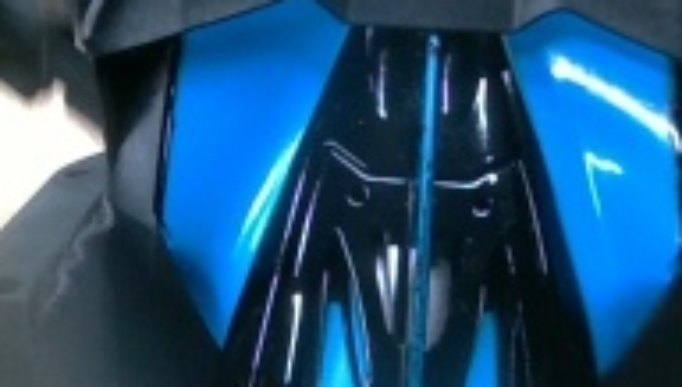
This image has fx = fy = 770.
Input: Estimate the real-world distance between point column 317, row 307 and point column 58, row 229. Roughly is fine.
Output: 1 inch
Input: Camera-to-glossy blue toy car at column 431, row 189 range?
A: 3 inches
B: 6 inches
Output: A: 3 inches
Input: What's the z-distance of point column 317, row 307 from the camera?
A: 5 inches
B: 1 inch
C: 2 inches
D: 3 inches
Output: D: 3 inches
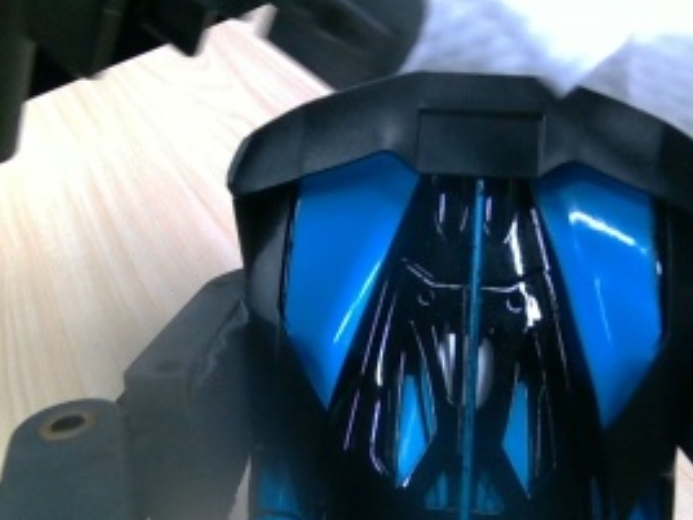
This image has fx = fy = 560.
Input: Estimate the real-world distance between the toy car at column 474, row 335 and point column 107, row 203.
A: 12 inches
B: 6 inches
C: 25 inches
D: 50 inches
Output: A: 12 inches
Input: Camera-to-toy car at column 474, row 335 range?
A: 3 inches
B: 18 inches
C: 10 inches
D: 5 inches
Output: A: 3 inches
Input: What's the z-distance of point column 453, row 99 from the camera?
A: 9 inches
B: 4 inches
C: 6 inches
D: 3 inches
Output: D: 3 inches
